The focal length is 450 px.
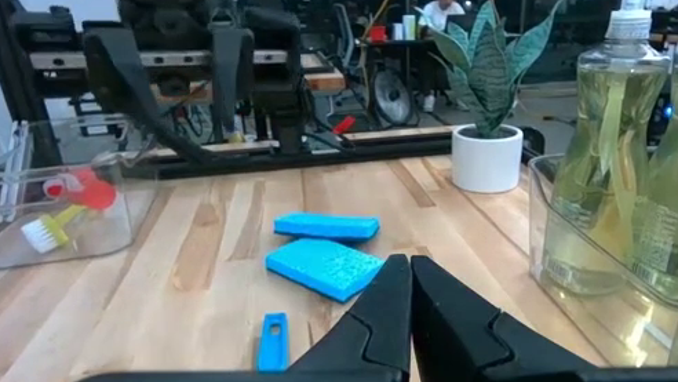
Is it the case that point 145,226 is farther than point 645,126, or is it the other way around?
point 145,226

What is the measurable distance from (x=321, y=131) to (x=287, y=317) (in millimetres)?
476

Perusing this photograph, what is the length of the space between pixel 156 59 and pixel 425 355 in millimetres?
314

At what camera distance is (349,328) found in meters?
0.069

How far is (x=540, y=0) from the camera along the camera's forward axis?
14.247ft

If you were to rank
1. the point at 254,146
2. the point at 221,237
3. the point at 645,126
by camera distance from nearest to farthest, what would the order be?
the point at 645,126
the point at 221,237
the point at 254,146

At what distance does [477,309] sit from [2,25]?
737mm

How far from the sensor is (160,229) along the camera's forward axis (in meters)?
0.555

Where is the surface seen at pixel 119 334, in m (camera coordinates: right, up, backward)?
(-0.178, -0.117, -0.375)

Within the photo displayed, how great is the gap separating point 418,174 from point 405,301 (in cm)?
60.7

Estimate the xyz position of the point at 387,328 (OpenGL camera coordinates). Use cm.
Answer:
(0.8, -2.1, -6.8)

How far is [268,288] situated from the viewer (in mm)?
422

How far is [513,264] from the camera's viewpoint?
42.8cm

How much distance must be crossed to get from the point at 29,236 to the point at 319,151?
1.342 feet

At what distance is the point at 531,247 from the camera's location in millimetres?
415

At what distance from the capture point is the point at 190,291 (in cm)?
42.7

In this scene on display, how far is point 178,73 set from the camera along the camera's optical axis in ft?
1.133

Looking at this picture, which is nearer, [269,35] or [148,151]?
[269,35]

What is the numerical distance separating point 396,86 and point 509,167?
12.279 ft

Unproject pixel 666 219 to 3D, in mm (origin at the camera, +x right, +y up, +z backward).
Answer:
(256, -23, -328)

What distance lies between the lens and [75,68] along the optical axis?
31.7 centimetres

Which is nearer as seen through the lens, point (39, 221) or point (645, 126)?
point (645, 126)

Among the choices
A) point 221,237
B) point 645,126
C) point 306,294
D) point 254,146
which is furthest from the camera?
point 254,146
